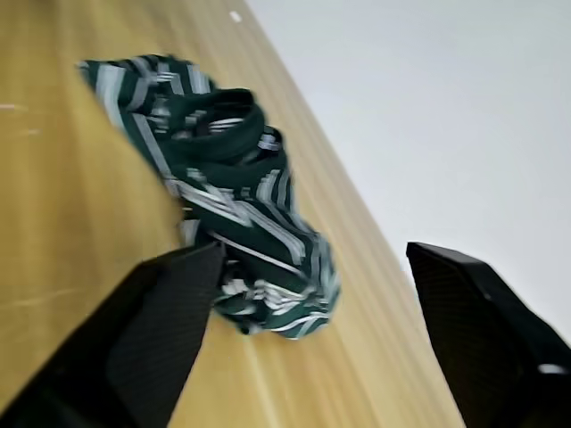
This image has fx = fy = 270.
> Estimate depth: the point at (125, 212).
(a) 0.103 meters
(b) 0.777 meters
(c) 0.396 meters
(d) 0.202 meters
d
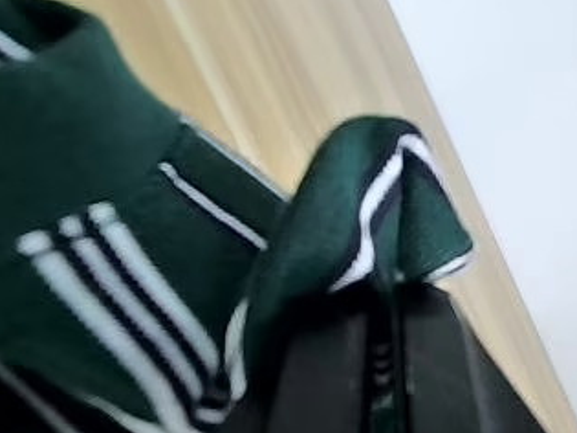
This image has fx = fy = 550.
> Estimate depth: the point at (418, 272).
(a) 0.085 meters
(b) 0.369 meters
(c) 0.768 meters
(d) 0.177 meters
a
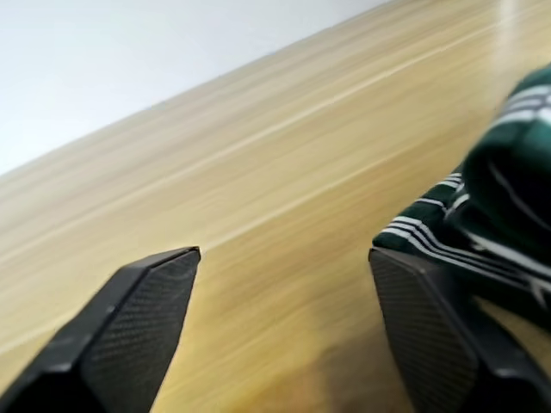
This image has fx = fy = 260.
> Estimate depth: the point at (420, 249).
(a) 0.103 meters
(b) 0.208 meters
a
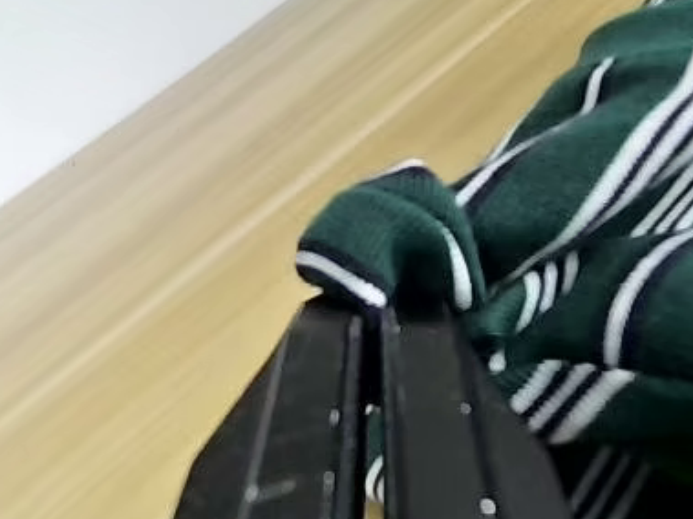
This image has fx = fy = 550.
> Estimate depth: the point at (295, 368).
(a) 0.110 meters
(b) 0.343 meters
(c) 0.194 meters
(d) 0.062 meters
d
